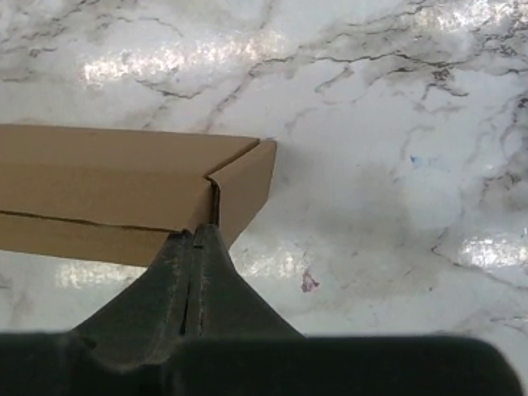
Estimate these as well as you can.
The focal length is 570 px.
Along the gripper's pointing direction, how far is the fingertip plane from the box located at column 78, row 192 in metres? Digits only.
0.012
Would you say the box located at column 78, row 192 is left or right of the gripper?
left
